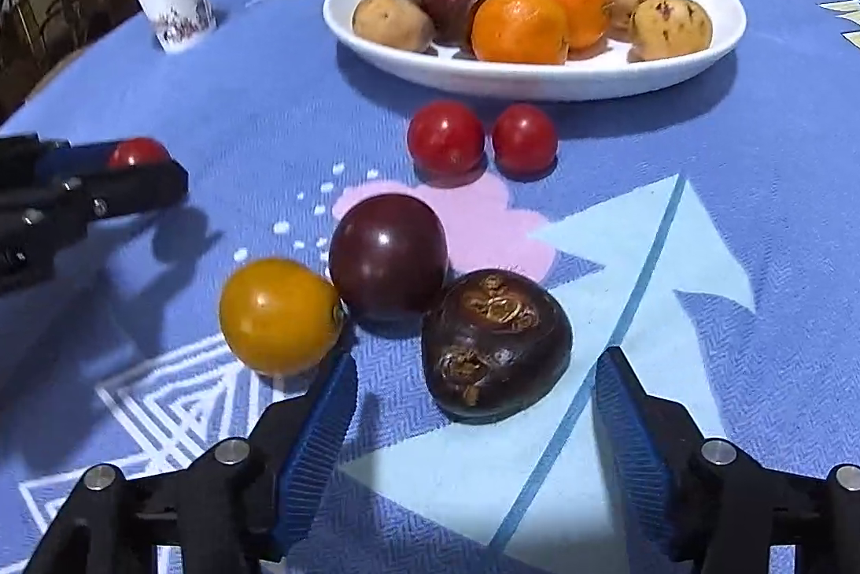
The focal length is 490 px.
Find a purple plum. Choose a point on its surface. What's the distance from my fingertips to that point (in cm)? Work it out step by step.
Where the fingertips would meet: pixel (482, 367), depth ≈ 12.9 cm
Purple plum: pixel (387, 258), depth ≈ 13.8 cm
Forward = object depth - fingertip depth = 13.8 - 12.9 = 0.9 cm
Right of the fingertips ≈ -2.7 cm
Down from the fingertips ≈ -2.9 cm
Distance = √(forward² + right² + down²) = √(0.9² + (-2.7)² + (-2.9)²) = 4.1 cm
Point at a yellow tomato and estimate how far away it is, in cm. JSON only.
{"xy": [279, 316], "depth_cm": 12.9}
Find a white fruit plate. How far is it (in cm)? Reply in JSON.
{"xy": [712, 56], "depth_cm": 19.5}
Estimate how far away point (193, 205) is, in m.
0.202
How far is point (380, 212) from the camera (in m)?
0.144
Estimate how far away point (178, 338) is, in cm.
15.5
